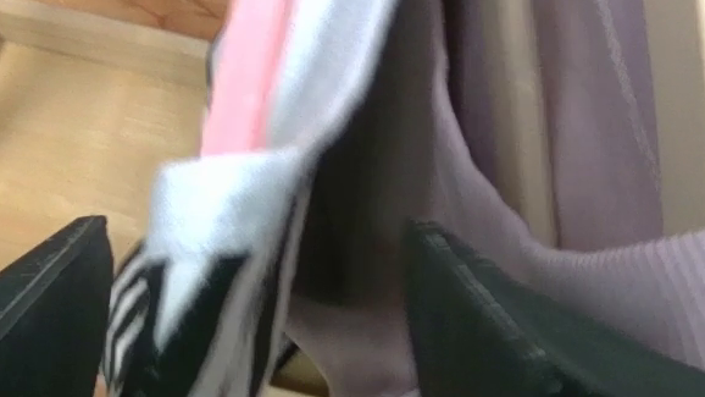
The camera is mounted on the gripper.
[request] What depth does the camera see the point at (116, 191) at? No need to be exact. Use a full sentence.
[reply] The point at (116, 191) is at a depth of 0.56 m.
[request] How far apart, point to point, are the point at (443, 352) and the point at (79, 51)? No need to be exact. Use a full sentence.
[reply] The distance from the point at (443, 352) to the point at (79, 51) is 0.52 m.
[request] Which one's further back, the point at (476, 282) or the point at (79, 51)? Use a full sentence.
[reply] Of the pair the point at (476, 282) and the point at (79, 51), the one farther out is the point at (79, 51).
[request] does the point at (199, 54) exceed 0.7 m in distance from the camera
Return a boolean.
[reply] False
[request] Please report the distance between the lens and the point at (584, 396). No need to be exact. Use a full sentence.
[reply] From the lens, the point at (584, 396) is about 0.07 m away.
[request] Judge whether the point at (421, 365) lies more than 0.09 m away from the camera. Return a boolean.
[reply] True
